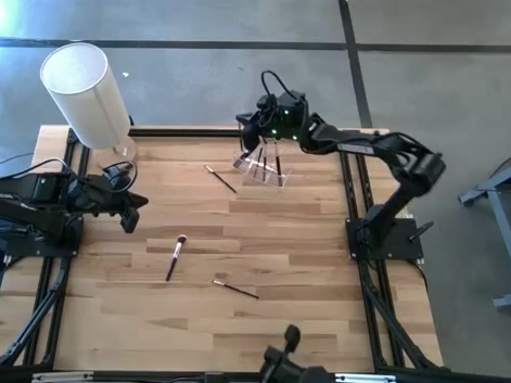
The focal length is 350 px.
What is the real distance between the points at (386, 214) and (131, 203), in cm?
62.4
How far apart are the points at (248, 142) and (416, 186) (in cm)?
39.3
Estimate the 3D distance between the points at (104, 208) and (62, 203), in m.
0.102
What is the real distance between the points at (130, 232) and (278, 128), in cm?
45.9
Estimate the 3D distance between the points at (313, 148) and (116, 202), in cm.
48.9
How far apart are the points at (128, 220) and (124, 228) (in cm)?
2.6
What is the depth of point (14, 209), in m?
0.853
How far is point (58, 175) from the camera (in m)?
0.728
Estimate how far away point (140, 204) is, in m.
0.866
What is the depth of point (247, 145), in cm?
91.6
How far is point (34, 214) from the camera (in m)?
0.887
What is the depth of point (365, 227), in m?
0.945
